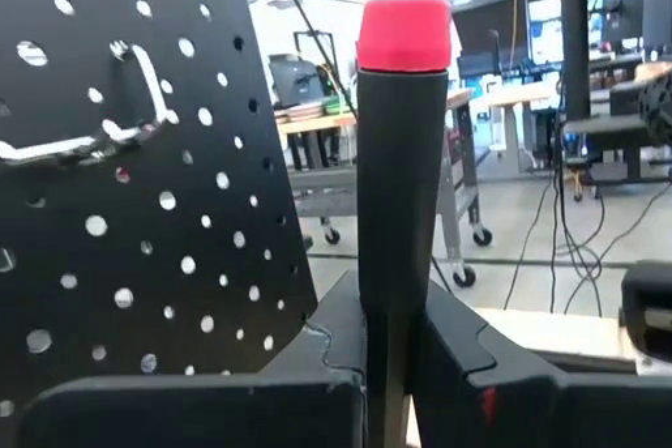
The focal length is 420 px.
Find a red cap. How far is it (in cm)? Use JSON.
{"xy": [406, 21], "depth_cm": 5.9}
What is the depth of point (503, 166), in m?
3.903
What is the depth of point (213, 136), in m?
0.163
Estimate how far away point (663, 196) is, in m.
2.906
